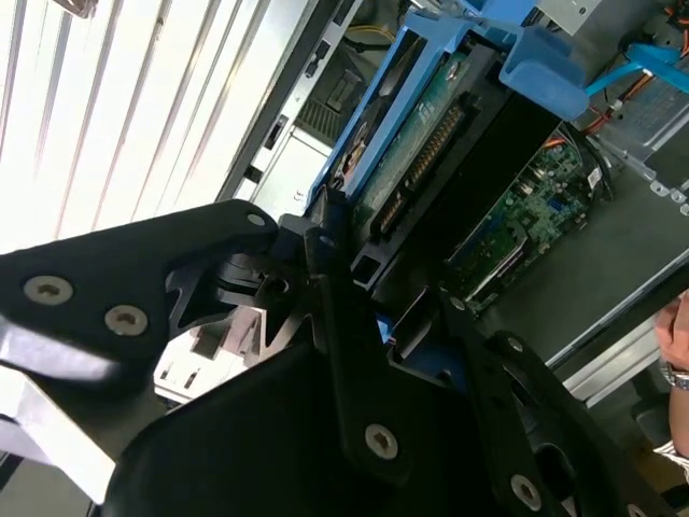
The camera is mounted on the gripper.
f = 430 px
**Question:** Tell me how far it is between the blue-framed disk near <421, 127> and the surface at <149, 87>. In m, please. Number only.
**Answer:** 0.414

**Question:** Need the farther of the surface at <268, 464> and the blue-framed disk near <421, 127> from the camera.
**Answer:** blue-framed disk near <421, 127>

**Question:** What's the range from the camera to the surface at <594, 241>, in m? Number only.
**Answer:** 0.448

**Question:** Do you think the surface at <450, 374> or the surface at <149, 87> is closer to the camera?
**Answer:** surface at <450, 374>

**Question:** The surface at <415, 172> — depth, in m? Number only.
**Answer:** 0.119

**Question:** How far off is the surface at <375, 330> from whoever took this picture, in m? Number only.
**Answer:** 0.089

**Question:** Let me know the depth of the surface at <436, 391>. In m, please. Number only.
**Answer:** 0.086

